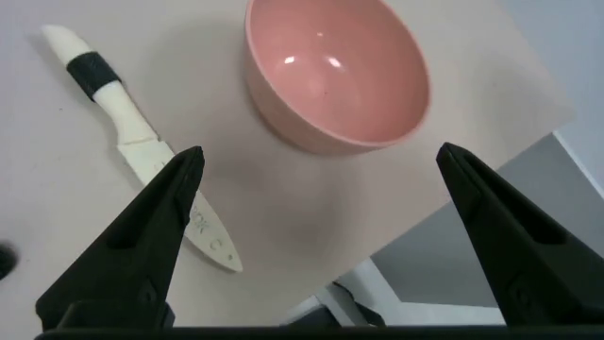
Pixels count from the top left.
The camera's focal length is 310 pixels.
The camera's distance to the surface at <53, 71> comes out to 8 inches.
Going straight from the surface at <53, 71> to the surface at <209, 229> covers 6 inches.
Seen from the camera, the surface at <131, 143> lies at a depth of 8 inches.
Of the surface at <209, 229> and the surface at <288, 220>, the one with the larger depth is the surface at <288, 220>.
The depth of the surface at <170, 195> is 4 inches.
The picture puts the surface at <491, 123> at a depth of 16 inches.
